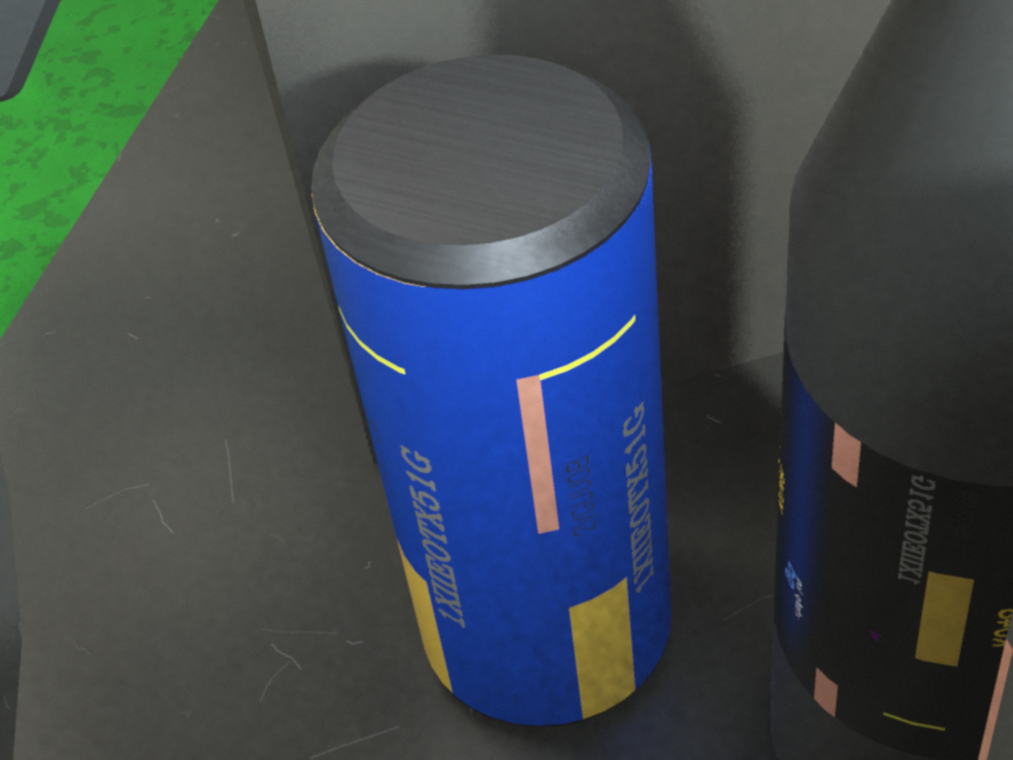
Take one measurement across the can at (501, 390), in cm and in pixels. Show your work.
True span ≈ 5.1 cm
Edge pixels: (362, 397), (660, 384)
Apparent span = sqrt((660 - 362)^2 + (397 - 384)^2) = 298 px
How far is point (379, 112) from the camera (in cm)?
25.8
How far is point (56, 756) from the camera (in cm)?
34.1
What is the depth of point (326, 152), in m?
0.255
